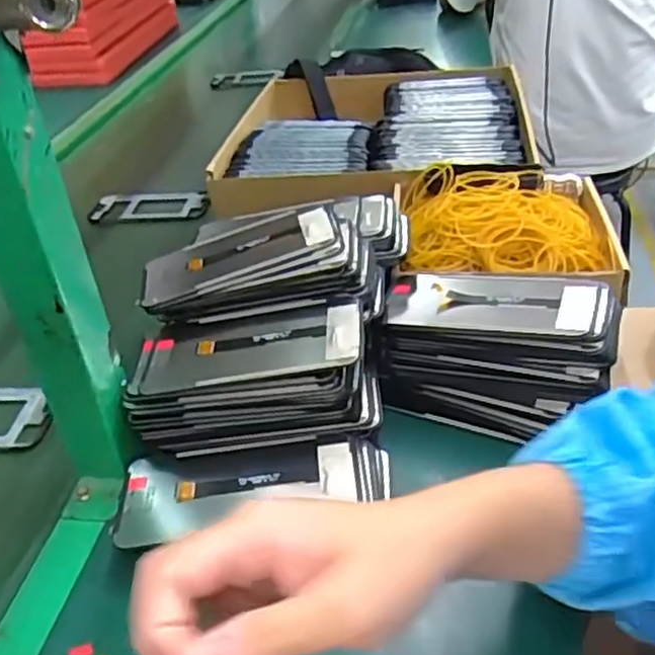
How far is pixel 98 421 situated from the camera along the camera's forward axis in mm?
483

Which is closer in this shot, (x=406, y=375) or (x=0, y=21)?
(x=0, y=21)

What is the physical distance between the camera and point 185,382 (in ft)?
1.54

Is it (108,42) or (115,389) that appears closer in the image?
(115,389)

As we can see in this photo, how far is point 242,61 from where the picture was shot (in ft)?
6.96

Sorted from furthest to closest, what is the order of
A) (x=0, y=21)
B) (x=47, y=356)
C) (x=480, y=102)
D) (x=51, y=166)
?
(x=480, y=102), (x=47, y=356), (x=51, y=166), (x=0, y=21)

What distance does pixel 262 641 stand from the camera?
261 mm

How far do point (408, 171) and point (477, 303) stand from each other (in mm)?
252

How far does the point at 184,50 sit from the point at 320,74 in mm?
986

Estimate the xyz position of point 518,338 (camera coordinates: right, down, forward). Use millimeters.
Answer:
(134, 8, 491)

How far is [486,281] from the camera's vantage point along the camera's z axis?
1.782 ft

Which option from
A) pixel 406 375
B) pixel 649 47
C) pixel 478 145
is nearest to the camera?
pixel 406 375

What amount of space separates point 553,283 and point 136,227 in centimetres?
57.9

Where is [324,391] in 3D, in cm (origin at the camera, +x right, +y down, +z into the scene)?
(-0.2, 4.2, 46.0)

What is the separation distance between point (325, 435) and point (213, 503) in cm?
8.9

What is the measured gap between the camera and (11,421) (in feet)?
1.96

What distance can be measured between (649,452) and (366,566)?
16.5 cm

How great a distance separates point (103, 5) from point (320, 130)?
867mm

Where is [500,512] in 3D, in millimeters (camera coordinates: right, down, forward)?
(79, 85, 324)

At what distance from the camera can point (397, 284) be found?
1.889 feet

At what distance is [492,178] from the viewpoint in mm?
652

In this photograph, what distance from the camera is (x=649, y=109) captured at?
5.007ft

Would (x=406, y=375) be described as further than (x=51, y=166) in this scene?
Yes
